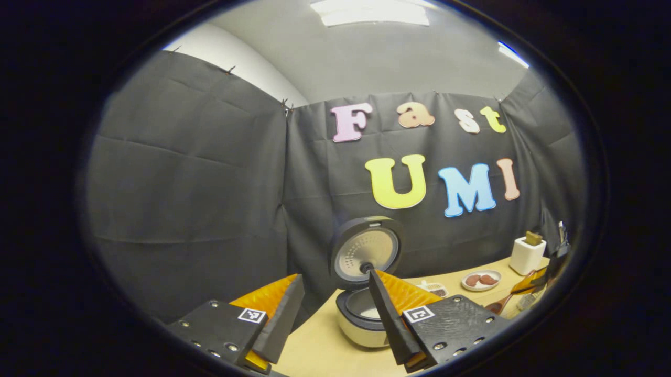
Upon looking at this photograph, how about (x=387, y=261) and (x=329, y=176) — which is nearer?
(x=387, y=261)

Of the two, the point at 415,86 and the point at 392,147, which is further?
the point at 415,86

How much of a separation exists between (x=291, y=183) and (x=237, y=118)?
1.976 ft

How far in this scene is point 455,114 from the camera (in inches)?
34.44

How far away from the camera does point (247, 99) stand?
890 mm

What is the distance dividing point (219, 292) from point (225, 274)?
0.11 meters

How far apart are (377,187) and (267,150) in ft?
2.44

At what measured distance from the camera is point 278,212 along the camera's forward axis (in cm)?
99.1

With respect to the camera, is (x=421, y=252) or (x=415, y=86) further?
(x=415, y=86)

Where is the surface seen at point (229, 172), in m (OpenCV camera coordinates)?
(-0.528, -0.102, 0.726)

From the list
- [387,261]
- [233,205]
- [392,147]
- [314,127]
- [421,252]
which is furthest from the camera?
[314,127]

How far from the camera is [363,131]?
105.7 centimetres

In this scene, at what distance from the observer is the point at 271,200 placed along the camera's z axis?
956mm

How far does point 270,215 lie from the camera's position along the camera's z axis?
3.022 feet

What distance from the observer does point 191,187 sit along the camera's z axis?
19.96 inches

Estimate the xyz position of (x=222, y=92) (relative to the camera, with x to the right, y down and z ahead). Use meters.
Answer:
(-0.684, -0.678, 0.683)

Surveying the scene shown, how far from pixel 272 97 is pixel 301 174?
0.84m

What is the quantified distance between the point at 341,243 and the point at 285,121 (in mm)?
1237

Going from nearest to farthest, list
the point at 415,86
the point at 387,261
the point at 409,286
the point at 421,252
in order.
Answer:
the point at 409,286, the point at 387,261, the point at 421,252, the point at 415,86

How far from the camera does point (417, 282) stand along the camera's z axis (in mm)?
590

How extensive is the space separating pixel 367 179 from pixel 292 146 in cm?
60.6

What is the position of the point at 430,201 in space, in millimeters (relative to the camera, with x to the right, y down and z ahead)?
(541, 74, 828)

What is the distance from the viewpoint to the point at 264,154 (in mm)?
984
